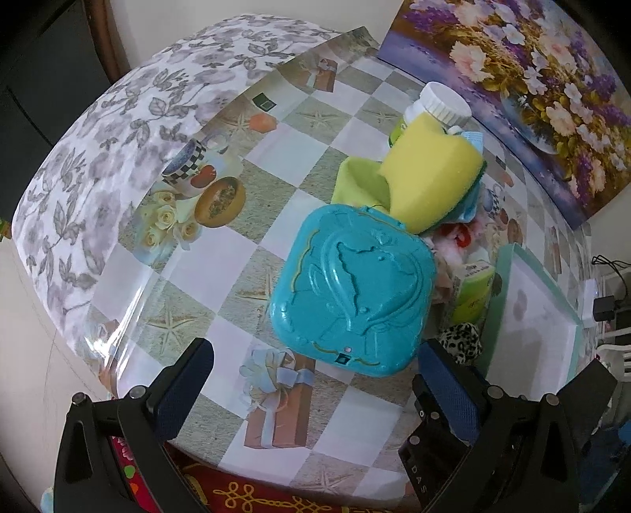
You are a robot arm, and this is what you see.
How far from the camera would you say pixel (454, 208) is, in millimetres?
143 mm
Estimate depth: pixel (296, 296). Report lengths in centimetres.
11.0 cm
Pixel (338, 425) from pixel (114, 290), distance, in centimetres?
23.2 cm
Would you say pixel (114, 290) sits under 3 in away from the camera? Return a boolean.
False
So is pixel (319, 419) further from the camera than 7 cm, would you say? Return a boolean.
True
